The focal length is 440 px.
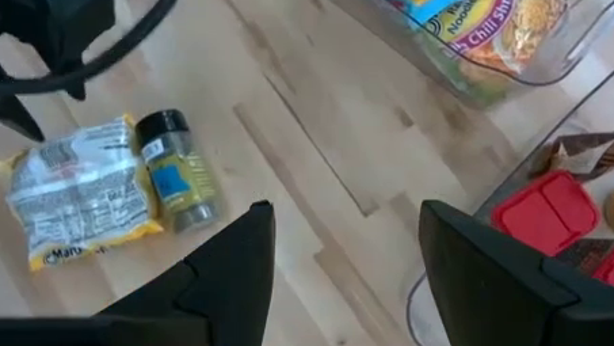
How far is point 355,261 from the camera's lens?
0.389 meters

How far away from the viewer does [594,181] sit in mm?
380

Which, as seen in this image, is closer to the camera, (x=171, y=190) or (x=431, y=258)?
(x=431, y=258)

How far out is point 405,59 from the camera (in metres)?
0.412

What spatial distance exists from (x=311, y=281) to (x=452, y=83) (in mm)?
216

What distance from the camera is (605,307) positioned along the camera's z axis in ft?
0.199

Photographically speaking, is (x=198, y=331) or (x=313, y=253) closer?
(x=198, y=331)

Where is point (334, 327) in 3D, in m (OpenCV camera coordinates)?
(0.023, 0.132, 0.383)

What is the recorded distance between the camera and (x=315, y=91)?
41.4 cm

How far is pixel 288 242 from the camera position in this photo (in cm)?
39.5

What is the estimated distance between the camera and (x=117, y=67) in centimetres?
43.1

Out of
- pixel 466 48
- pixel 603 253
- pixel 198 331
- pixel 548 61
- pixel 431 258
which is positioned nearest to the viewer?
pixel 198 331

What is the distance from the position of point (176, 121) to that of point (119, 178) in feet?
0.220

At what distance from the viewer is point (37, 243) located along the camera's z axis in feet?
1.239

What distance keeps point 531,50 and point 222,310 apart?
379 millimetres

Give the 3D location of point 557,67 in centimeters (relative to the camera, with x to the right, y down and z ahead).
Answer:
(23.0, -9.7, 39.4)

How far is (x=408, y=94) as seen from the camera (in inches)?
16.03

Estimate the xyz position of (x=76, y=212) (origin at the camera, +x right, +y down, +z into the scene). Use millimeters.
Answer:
(-193, 33, 373)

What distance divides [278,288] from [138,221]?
132 millimetres

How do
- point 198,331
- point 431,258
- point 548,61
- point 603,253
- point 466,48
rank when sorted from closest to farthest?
1. point 198,331
2. point 431,258
3. point 603,253
4. point 466,48
5. point 548,61

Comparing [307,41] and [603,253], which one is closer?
[603,253]

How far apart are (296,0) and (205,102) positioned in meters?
0.135

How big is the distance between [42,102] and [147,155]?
0.147 metres
